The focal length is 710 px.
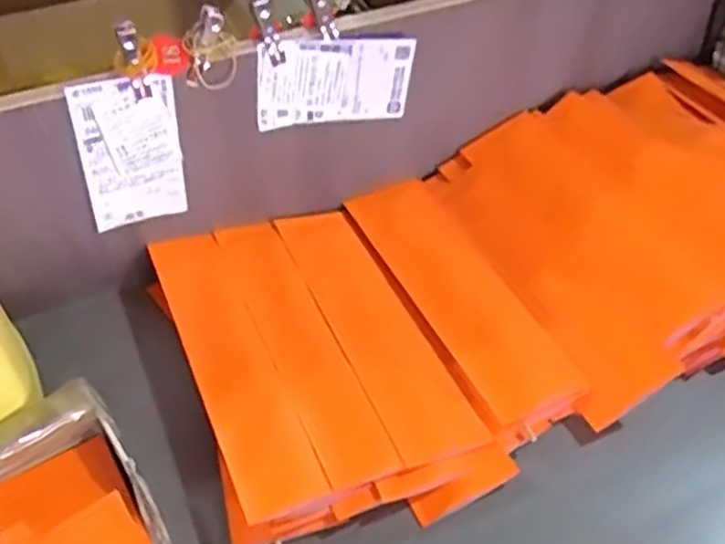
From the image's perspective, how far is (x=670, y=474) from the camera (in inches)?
20.52

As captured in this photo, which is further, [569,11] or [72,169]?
[569,11]

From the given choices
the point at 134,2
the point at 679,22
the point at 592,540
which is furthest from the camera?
the point at 134,2

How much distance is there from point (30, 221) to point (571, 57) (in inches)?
20.39

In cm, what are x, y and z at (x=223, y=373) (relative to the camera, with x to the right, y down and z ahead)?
(-10.6, 7.7, 54.1)

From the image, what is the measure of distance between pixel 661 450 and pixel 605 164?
0.26 meters

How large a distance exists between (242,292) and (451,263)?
0.19 metres

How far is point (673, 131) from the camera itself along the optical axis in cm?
66.4

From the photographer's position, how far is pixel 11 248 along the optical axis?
22.89 inches

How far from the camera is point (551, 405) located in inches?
21.33

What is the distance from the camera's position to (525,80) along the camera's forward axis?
0.69 meters

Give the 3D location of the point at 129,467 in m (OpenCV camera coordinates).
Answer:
(-0.151, 0.127, 0.461)

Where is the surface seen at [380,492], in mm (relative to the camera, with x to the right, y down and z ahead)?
(12, 152, 490)

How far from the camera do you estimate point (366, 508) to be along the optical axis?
487 mm

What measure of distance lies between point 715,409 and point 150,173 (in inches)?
19.15

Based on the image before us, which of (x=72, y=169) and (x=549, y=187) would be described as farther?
(x=549, y=187)

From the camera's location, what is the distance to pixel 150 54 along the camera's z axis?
1.692ft

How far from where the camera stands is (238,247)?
24.56 inches

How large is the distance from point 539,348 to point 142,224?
0.35 meters

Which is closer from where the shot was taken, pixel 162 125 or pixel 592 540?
pixel 592 540

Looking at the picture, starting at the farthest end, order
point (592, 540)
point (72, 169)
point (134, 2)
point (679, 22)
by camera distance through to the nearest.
point (134, 2) → point (679, 22) → point (72, 169) → point (592, 540)

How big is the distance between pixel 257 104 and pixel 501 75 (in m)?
0.24

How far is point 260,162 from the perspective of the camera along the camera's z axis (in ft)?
2.03
